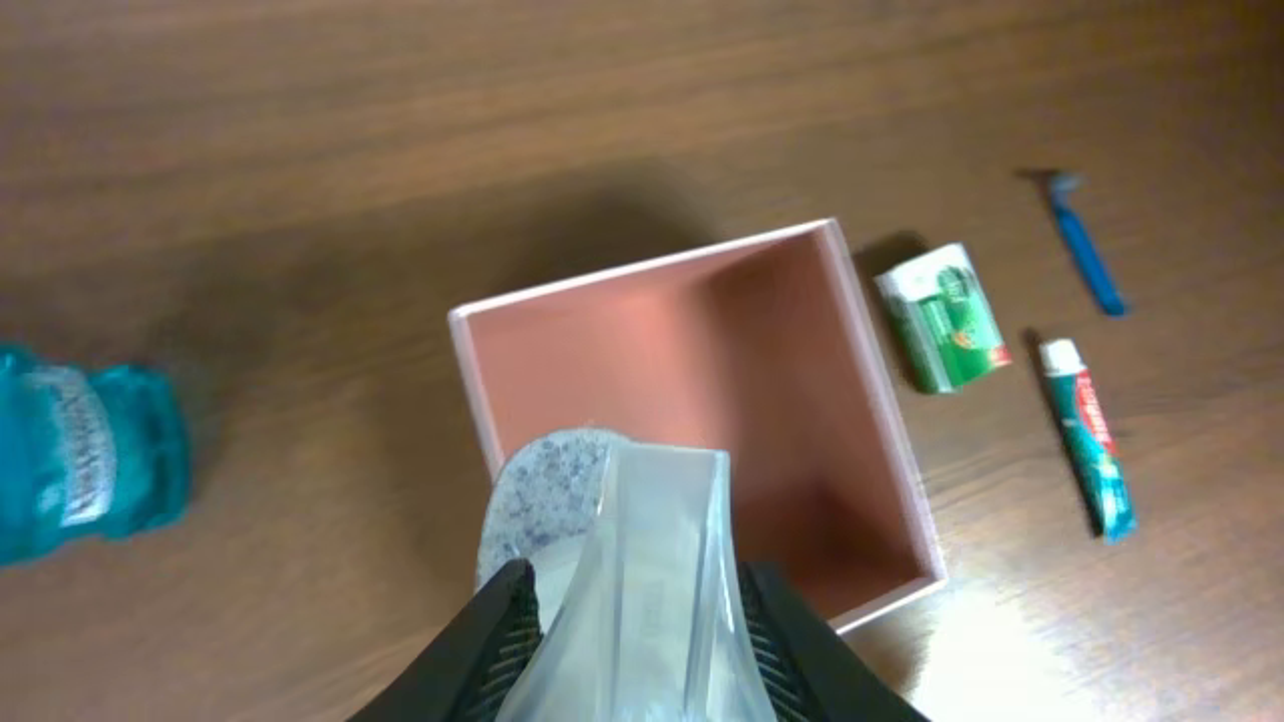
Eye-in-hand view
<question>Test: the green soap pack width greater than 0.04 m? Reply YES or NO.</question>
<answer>YES</answer>
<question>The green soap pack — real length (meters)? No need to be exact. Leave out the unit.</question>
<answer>0.09</answer>
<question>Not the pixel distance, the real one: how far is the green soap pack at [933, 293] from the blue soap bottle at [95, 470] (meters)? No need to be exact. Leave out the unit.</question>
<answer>0.44</answer>
